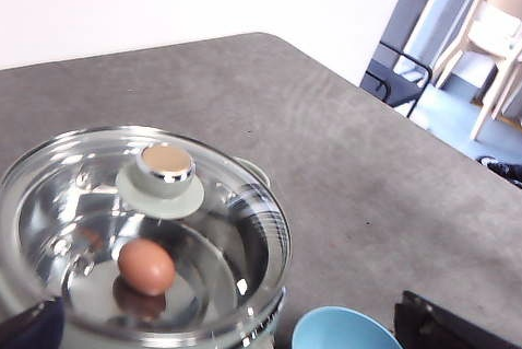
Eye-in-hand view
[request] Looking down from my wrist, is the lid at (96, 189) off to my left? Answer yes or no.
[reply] yes
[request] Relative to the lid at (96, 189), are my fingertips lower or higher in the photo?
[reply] The fingertips are lower in the photo.
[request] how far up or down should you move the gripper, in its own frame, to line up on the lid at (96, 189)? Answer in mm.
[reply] The gripper's vertical error to the lid at (96, 189), expressed in its own frame, is 68 mm down.
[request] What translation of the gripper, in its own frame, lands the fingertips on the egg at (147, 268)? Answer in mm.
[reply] The TCP reaches the egg at (147, 268) after a tool-frame translation of 80 mm to the left, 145 mm down and 306 mm forward.
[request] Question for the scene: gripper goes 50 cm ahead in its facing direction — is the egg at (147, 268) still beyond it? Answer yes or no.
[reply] no
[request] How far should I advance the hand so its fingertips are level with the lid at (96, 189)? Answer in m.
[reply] The lid at (96, 189) lies ahead of the gripper tips, along the gripper axis, by 0.309 m.
